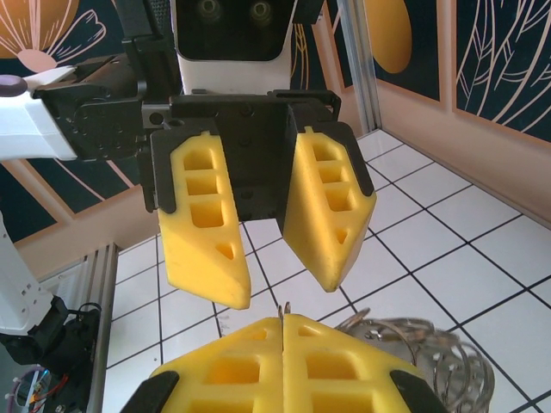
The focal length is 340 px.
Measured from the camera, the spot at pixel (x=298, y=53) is 29 inches away.
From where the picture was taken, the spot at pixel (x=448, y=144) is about 26 inches away.
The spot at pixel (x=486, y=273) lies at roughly 18 inches from the camera.
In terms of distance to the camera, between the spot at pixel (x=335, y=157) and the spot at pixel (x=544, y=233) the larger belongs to the spot at pixel (x=544, y=233).
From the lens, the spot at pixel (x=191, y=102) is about 6 inches away.
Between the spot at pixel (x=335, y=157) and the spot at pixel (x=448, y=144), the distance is 24 inches.
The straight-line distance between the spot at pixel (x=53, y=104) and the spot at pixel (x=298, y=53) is 25 inches.
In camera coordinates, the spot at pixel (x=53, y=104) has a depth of 9 inches.
